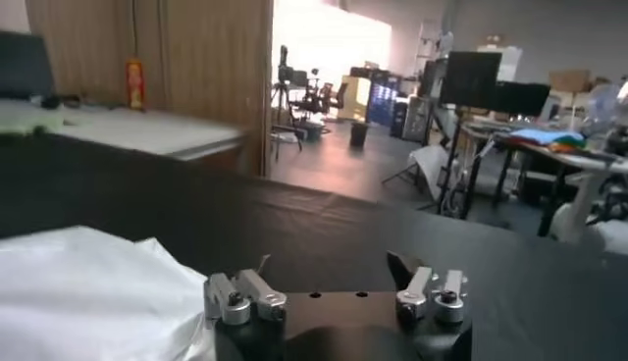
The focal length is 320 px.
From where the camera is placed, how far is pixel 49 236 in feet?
1.191

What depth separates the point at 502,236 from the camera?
510 millimetres

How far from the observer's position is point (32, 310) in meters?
0.264

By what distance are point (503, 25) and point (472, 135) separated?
197.15 inches

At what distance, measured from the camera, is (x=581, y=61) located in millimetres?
5635

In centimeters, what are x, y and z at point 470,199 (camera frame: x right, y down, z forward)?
(102.1, 9.4, 211.9)

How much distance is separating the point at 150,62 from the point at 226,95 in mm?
427

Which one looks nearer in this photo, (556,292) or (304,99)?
(556,292)

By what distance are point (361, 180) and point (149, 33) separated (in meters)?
2.530

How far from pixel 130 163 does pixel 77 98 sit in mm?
1081

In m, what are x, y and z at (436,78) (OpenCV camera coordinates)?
(1.060, -0.936, 2.828)

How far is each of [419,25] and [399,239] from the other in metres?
6.718

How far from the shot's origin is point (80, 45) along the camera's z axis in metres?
1.619

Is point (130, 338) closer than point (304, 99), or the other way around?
point (130, 338)

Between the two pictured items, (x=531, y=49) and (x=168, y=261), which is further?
(x=531, y=49)

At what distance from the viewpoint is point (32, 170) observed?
0.573 m

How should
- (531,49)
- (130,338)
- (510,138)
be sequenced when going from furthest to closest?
(531,49) > (510,138) > (130,338)

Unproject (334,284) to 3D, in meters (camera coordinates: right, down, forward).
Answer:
(0.020, 0.108, 0.351)

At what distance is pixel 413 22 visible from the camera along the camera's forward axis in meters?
6.112

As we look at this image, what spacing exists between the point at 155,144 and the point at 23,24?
158.9 cm

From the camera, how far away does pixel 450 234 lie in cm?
49.7

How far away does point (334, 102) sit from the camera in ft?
20.540

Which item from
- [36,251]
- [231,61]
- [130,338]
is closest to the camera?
[130,338]
